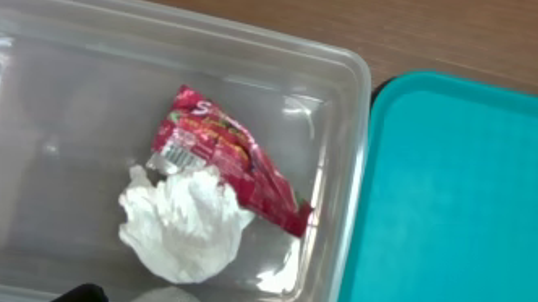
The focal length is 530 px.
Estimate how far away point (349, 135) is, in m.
0.345
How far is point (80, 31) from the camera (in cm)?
39.7
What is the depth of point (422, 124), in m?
0.449
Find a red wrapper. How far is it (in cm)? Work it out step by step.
Pixel: (200, 137)
Endpoints: (163, 123), (290, 187)
Size in pixels = √((290 - 163)² + (187 - 123)²) = 142 px
Physical size ≈ 10.7 cm
Depth = focal length · physical size / size in pixels = 530 · 10.7 / 142 = 39.9 cm
